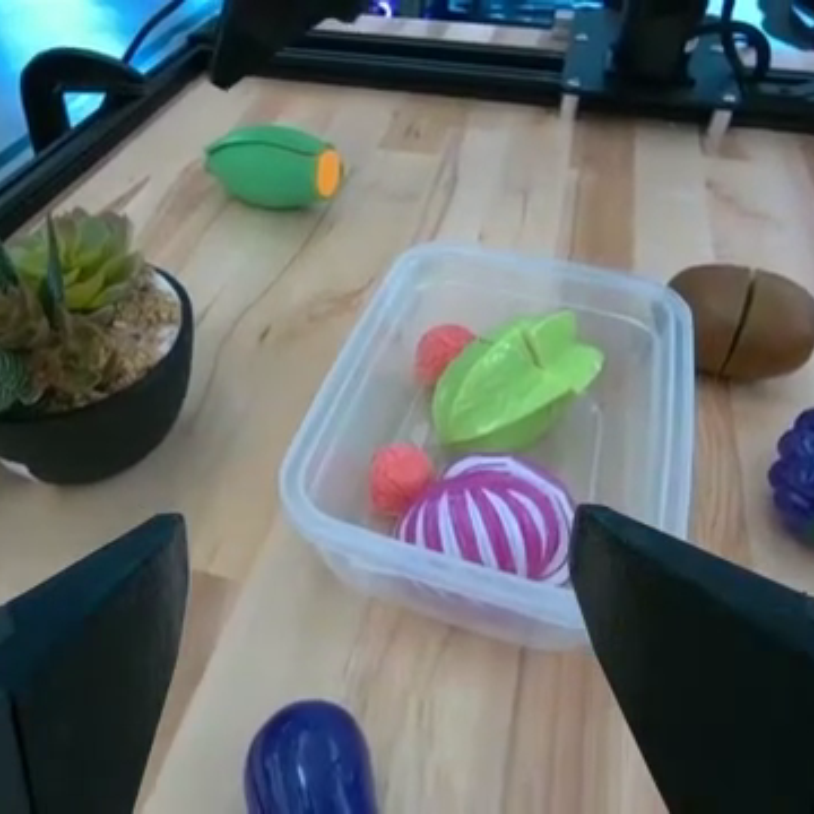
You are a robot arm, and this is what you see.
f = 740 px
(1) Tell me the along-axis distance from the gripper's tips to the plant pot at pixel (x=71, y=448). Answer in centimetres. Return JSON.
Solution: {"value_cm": 14.9}
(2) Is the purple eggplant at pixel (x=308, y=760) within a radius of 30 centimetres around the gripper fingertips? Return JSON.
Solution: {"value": true}
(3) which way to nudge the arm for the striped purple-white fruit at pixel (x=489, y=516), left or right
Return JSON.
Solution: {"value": "right"}
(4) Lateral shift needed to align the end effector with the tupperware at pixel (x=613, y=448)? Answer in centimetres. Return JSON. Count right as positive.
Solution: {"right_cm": 11.9}
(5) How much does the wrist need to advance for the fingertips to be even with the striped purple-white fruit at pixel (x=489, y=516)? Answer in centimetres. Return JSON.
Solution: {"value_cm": 11.0}
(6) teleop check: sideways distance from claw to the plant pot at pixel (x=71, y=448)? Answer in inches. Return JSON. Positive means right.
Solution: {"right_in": -3.8}
